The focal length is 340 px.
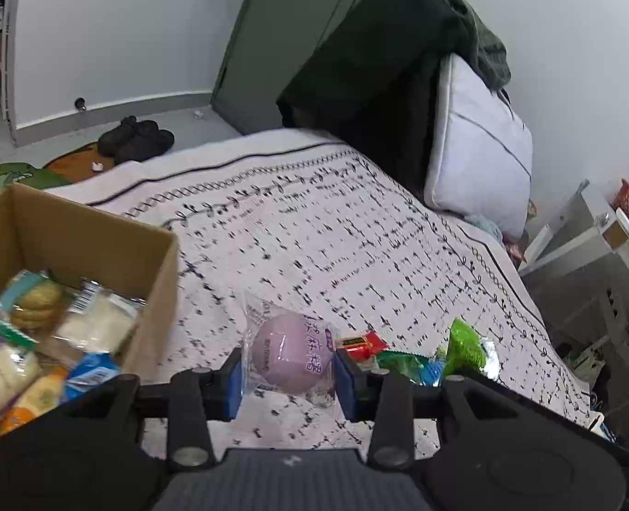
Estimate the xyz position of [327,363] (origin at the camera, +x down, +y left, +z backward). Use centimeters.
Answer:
(4.4, -0.6, -13.4)

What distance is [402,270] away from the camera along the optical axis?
15.75 inches

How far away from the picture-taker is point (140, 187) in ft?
1.050

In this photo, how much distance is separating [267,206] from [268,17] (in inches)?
44.33

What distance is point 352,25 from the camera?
1.560 ft

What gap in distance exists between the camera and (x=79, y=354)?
0.180m

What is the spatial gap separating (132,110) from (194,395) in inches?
54.05

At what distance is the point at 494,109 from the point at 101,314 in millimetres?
666

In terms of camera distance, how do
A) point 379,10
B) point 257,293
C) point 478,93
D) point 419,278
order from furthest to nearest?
point 478,93
point 379,10
point 419,278
point 257,293

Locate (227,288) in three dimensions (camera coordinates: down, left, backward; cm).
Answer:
(2.9, 7.6, -29.4)

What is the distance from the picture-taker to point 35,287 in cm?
19.1

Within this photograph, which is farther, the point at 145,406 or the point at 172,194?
the point at 172,194

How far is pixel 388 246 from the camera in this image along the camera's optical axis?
429 millimetres

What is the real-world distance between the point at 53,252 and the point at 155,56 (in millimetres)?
1187

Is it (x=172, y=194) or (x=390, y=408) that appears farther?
(x=172, y=194)

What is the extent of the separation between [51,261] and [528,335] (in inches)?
22.67

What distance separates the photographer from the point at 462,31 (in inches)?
16.74

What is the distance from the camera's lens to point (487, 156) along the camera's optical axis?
1.727 feet

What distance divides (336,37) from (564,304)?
857 millimetres

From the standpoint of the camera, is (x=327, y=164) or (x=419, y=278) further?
(x=327, y=164)

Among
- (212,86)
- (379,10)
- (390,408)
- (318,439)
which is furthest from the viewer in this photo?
(212,86)

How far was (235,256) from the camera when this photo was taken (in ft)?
1.064

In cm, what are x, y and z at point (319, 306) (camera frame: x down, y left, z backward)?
(4.8, -0.5, -32.3)
